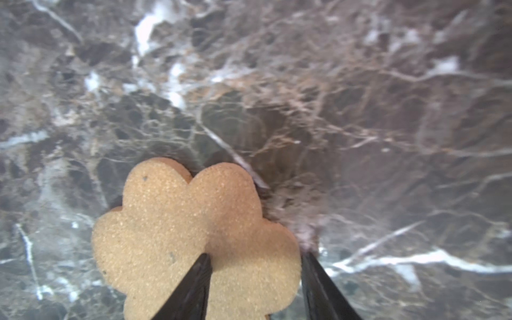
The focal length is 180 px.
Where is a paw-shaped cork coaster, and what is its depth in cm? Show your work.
Location: (182, 217)
Edge pixels: (92, 238), (295, 238)
Size in pixels = 295 - 92 = 203 px
Physical size ~ 11.3 cm
Depth = focal length * physical size / size in pixels = 180 * 11.3 / 203 = 10.0 cm
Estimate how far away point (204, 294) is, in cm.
8.3
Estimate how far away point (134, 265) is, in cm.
10.1
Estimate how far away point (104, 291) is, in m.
0.12
